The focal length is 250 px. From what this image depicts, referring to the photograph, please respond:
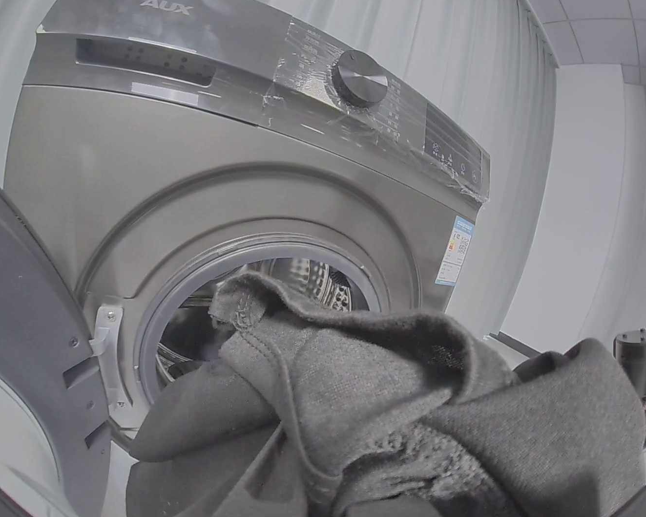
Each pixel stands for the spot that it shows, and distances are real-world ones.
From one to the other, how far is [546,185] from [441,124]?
8.336 feet

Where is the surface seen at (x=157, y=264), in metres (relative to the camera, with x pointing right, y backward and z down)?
(-0.150, -0.204, 0.004)

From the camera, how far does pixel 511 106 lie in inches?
50.17

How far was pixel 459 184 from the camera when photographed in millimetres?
336

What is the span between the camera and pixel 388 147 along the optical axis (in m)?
0.265

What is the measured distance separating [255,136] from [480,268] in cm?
174.2

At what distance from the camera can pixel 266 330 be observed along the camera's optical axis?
0.097 metres

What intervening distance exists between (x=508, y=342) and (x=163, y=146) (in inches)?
109.79

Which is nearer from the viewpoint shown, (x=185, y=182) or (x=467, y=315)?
(x=185, y=182)

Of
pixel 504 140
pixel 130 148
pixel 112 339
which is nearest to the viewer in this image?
pixel 130 148

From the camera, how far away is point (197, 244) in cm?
21.7

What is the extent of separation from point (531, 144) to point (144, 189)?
7.697 feet

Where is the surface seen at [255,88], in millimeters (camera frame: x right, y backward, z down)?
(-56, -187, -144)

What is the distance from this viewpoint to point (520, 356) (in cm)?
182.8

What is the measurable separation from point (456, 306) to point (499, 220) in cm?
65.5

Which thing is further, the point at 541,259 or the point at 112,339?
the point at 541,259

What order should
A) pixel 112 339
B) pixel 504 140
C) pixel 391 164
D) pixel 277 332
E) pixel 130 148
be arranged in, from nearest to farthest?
1. pixel 277 332
2. pixel 130 148
3. pixel 112 339
4. pixel 391 164
5. pixel 504 140

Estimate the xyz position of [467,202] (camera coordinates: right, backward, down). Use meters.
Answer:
(0.226, -0.364, -0.090)

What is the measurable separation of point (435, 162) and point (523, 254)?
7.533ft

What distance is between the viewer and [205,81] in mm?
169

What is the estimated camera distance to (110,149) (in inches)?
5.99

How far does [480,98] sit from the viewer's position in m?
1.105

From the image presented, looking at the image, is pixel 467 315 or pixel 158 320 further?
pixel 467 315
